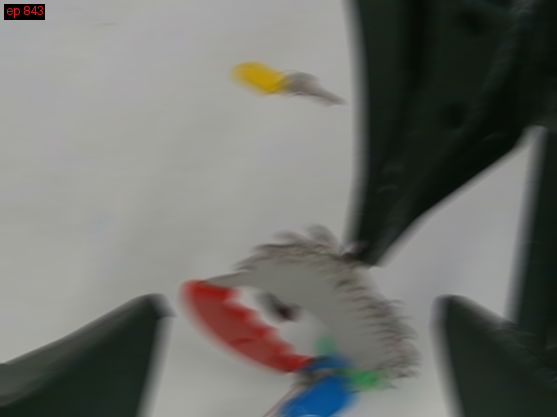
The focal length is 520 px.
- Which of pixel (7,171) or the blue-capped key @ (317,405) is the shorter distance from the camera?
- the blue-capped key @ (317,405)
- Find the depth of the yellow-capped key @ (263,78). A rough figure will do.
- 19 inches
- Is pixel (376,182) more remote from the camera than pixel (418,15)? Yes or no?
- yes
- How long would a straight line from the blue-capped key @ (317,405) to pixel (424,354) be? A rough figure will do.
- 3 inches
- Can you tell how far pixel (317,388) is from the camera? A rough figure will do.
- 12 inches
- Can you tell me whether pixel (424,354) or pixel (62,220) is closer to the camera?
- pixel (424,354)
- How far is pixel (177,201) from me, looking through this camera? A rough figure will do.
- 16 inches
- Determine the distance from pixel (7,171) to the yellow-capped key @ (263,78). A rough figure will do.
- 9 inches
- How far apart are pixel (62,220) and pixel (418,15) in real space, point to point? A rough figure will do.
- 13 inches
